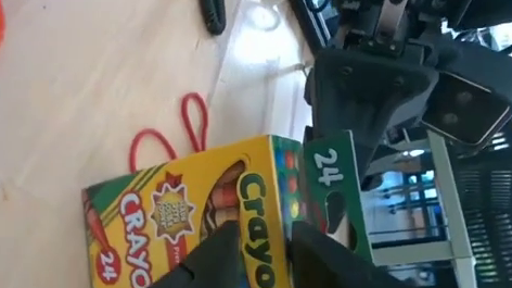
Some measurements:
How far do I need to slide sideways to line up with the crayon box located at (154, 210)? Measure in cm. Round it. Left 4 cm.
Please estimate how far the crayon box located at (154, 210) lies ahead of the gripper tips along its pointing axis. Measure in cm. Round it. 2 cm.
